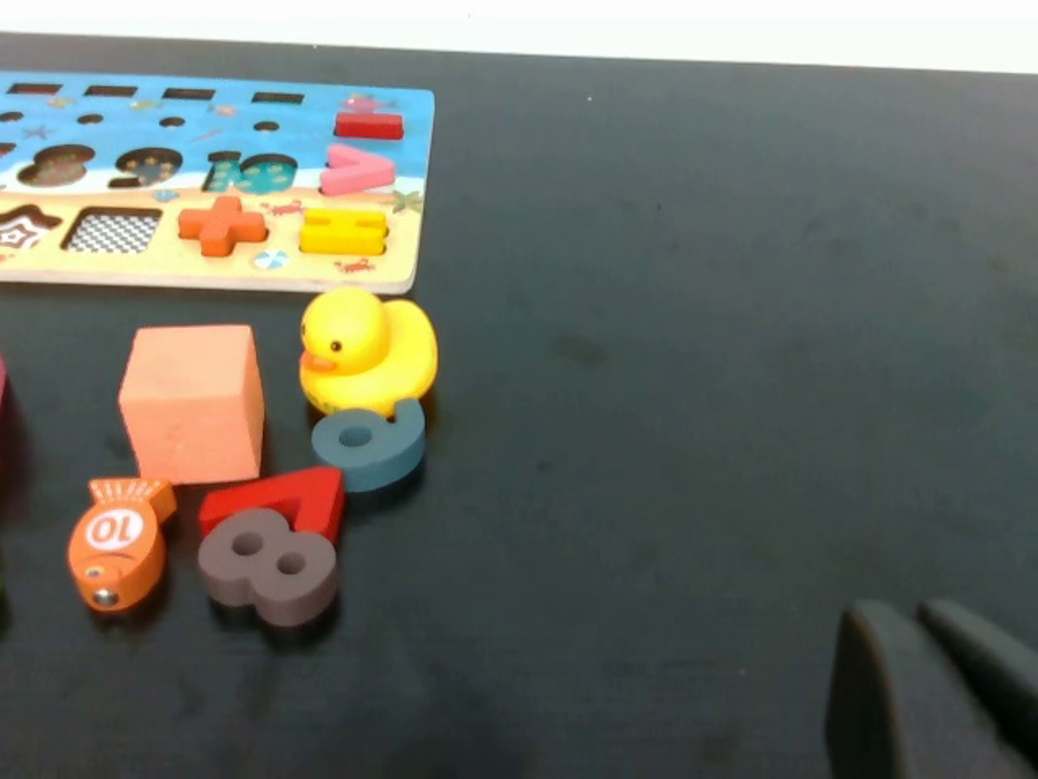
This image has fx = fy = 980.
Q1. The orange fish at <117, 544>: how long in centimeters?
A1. 3.8 cm

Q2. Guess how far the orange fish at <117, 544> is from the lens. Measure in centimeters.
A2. 26.1 cm

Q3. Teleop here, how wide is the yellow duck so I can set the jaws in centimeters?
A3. 4.3 cm

